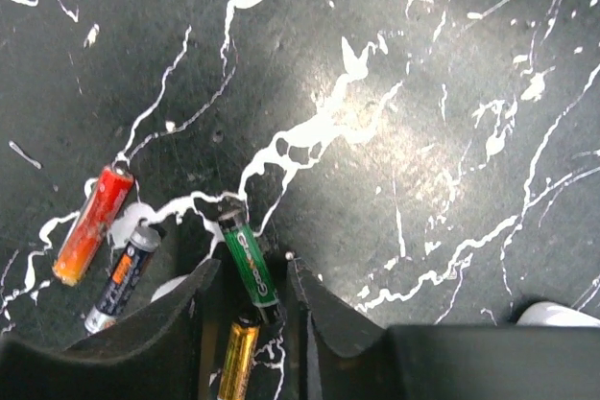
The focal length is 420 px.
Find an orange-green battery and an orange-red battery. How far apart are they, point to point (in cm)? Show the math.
Orange-green battery: at (246, 325), depth ≈ 15.1 cm
Orange-red battery: at (115, 180), depth ≈ 13.5 cm
Gap in the image plane ≈ 6.6 cm
Depth gap = 15.1 − 13.5 = 1.6 cm
Total distance = √(gap in the image plane² + depth gap²) = √(6.6² + 1.6²) = 6.8 cm
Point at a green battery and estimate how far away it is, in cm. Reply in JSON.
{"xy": [237, 231], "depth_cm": 14.0}
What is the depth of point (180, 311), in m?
0.093
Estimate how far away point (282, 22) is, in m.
0.133
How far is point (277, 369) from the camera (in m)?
0.164
